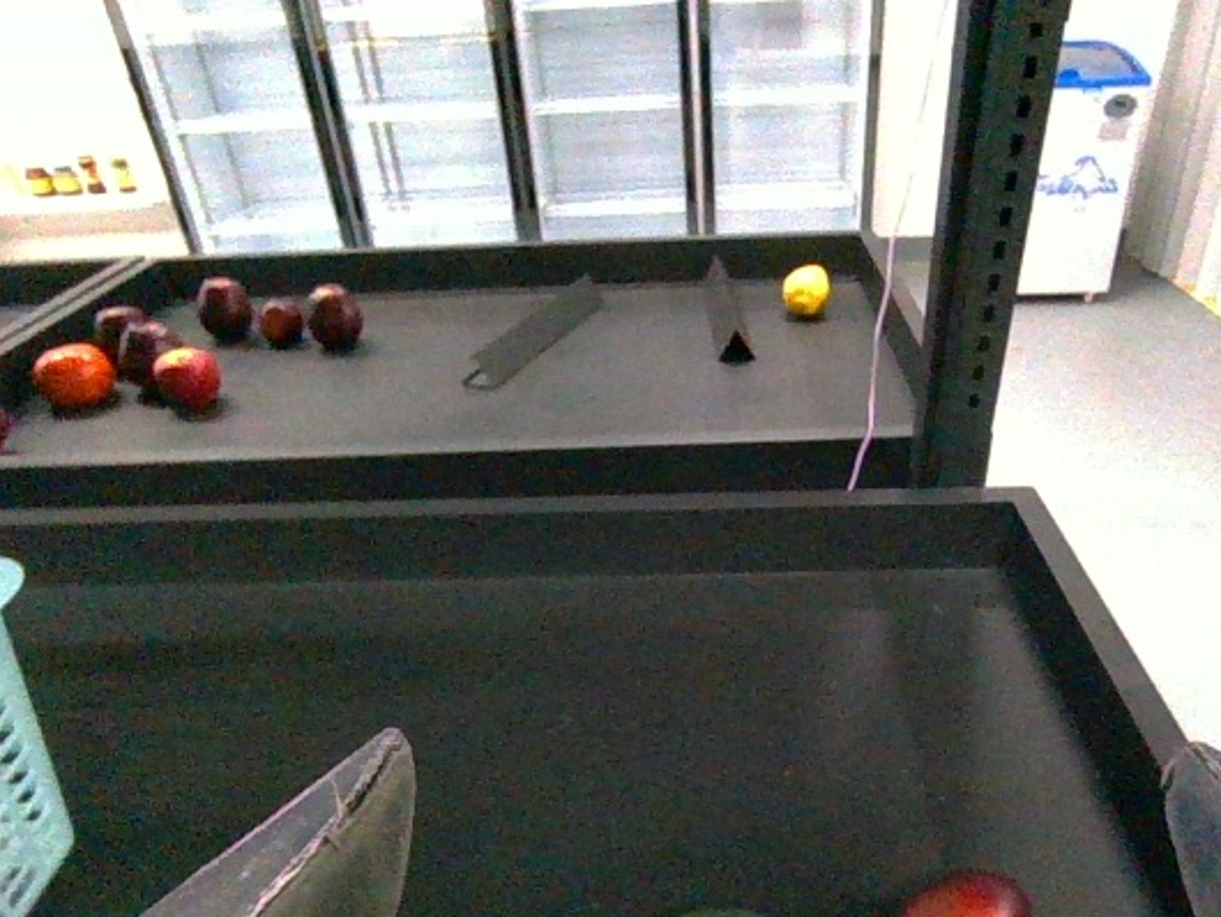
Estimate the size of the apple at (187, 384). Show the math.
Real size ≈ 7.7 cm
Edges: (187, 349), (187, 411)
Apparent size = 411 - 349 = 62 px
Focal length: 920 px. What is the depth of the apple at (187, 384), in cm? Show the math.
Distance = focal length × real size / apparent size = 920 × 7.7 / 62 = 114.3 cm
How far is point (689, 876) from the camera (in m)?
0.554
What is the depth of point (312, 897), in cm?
7.6
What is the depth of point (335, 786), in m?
0.086
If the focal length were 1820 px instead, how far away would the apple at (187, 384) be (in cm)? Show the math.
Distance = focal length × real size / apparent size = 1820 × 7.7 / 62 = 226.0 cm
